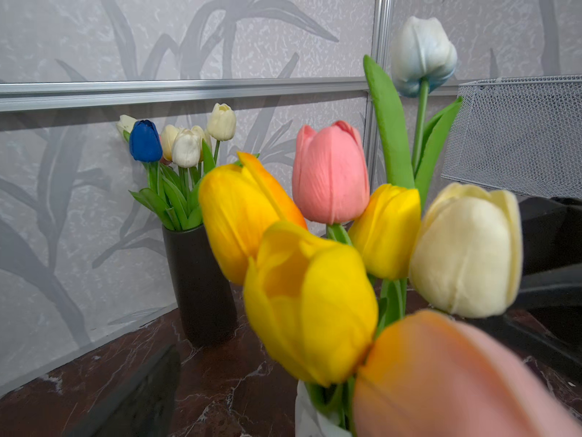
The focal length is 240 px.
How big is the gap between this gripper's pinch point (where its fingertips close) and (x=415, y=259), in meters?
0.07

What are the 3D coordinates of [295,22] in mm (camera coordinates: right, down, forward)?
(10, -400, 534)

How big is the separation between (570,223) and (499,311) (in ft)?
0.30

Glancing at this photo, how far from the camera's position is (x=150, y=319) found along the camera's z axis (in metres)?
0.49

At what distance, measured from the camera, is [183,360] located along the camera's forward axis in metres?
0.42

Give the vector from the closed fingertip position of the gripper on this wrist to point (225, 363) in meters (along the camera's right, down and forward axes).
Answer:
(-0.108, 0.175, 0.314)

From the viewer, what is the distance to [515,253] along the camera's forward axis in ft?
0.29

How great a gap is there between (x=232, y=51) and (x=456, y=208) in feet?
1.69

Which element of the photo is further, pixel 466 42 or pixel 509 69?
pixel 466 42

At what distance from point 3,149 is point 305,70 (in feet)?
1.80

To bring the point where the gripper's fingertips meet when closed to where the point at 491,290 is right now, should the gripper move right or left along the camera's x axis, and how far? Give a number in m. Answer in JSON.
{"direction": "right", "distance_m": 0.075}

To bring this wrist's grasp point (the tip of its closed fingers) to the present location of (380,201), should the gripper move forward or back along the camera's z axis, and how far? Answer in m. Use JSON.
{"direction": "forward", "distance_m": 0.029}

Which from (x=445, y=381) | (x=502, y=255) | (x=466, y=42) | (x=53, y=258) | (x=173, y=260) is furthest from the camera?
(x=466, y=42)

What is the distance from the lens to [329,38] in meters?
0.60

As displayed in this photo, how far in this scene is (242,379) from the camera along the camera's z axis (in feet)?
1.26

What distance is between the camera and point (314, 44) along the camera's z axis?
0.58 metres

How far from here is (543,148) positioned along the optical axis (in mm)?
471

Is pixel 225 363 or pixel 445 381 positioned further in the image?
pixel 225 363

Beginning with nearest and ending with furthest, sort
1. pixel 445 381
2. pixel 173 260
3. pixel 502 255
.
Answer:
pixel 445 381 → pixel 502 255 → pixel 173 260

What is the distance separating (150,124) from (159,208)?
0.10m

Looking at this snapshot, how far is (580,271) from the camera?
0.10 m

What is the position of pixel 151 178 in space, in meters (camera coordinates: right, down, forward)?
(-0.179, -0.048, 0.316)

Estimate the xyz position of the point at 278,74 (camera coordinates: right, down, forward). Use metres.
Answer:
(-0.028, -0.300, 0.546)

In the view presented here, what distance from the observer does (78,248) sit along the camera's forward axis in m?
0.42

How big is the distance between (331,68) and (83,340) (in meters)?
0.78

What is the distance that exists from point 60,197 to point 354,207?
0.48 metres

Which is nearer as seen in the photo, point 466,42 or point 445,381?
point 445,381
